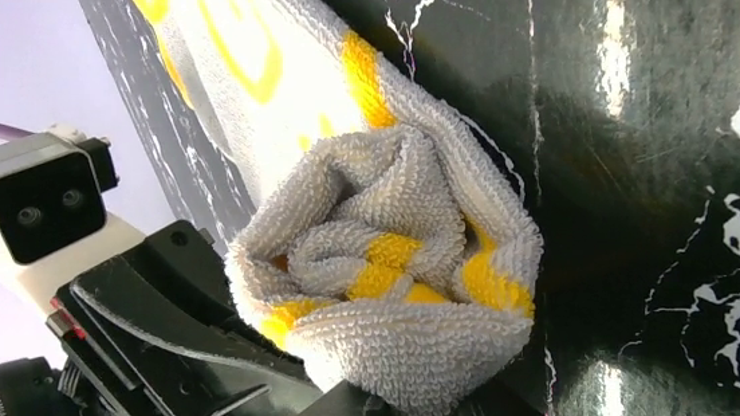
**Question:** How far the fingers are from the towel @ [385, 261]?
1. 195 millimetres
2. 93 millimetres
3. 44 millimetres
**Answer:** 3.

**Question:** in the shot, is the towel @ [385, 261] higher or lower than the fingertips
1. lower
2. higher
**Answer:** 2.

